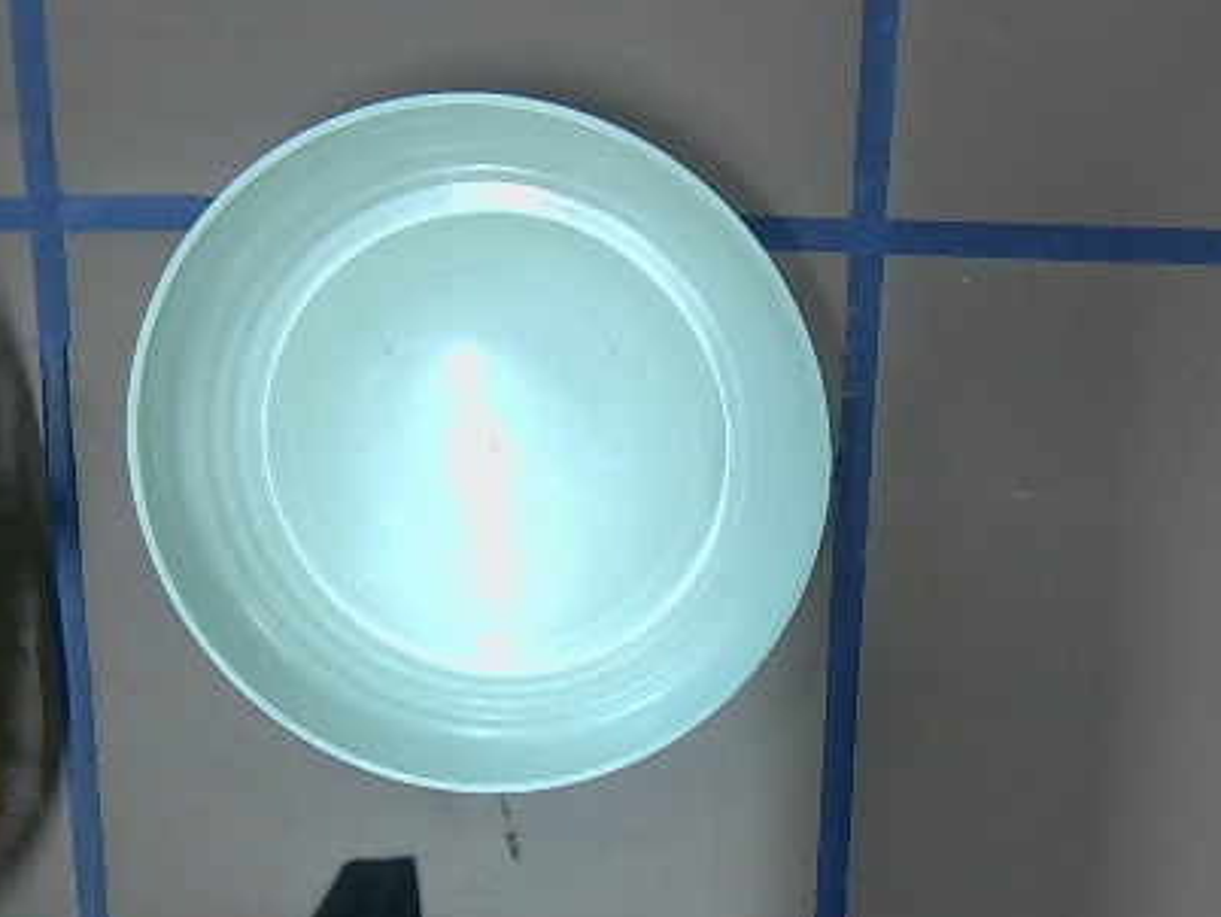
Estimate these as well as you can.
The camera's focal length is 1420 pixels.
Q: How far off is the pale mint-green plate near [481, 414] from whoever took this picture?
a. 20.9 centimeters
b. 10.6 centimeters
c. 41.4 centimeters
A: c
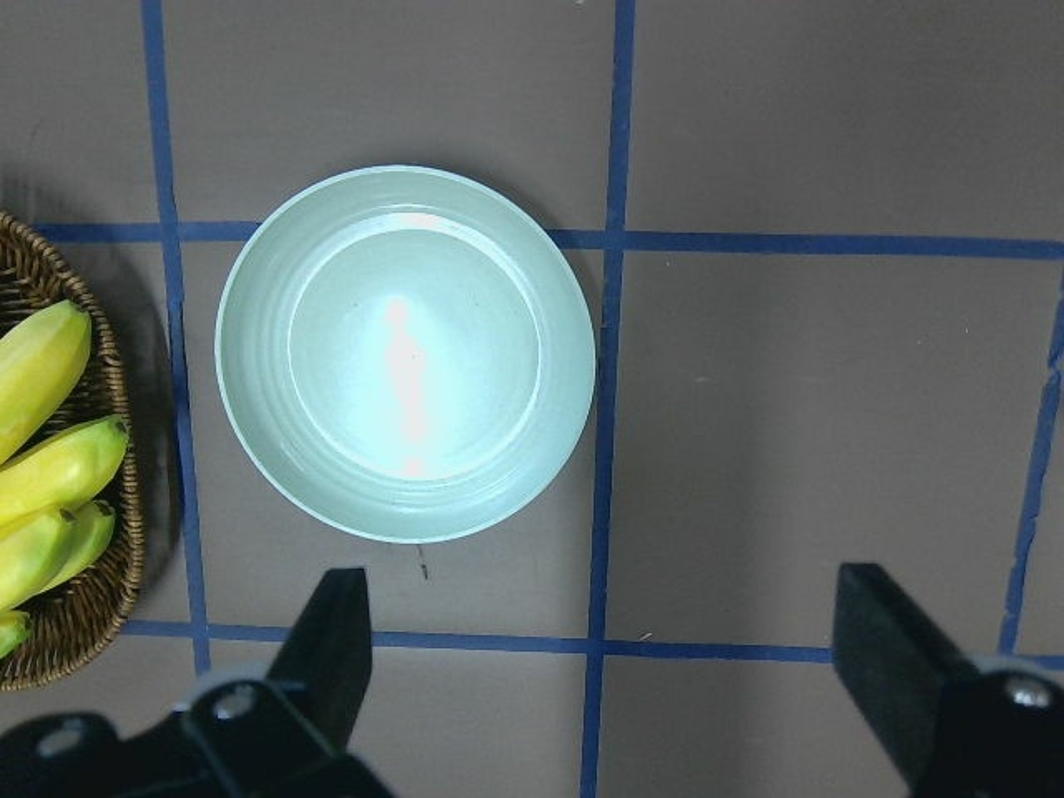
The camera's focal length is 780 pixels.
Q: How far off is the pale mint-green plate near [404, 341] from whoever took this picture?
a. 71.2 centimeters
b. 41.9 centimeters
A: b
